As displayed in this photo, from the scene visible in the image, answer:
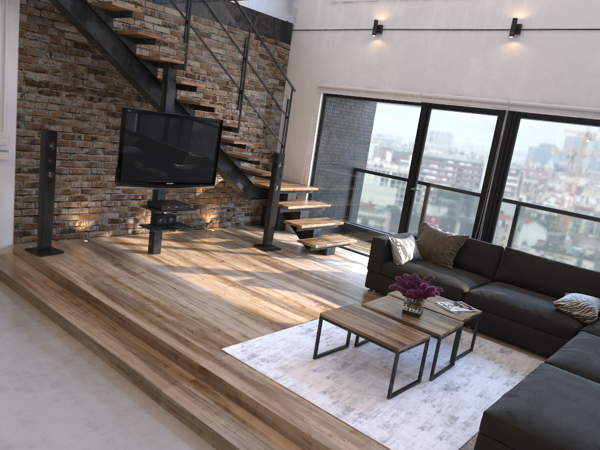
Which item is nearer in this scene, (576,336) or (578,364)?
(578,364)

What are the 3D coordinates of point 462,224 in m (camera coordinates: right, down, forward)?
(1.89, -0.10, 6.07)

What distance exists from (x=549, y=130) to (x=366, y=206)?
239cm

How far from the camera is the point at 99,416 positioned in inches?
119

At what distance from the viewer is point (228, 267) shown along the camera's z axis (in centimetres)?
556

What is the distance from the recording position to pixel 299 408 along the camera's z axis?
3047 millimetres

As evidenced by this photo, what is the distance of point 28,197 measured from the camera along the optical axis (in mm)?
5277

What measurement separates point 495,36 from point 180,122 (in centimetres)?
347

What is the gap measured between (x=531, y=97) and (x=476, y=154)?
83 centimetres

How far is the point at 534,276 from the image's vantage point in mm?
4979

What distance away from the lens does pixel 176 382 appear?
10.9ft

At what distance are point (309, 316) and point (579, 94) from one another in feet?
11.3

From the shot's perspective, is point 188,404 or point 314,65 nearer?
point 188,404

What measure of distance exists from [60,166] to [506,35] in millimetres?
4909

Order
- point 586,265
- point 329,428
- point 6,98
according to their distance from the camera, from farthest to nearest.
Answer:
point 586,265, point 6,98, point 329,428

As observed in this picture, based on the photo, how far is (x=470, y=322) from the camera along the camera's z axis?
4.71 m

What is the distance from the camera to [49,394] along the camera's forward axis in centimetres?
317

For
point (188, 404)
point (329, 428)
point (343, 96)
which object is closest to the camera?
point (329, 428)

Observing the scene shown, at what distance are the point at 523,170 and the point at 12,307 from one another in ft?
16.8

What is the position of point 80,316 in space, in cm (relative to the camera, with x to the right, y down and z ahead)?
(-172, 65, 408)

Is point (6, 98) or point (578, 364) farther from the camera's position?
point (6, 98)

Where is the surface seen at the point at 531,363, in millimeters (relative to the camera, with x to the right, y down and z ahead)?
(1861, 1049, 4173)

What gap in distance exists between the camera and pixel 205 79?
6.53 metres
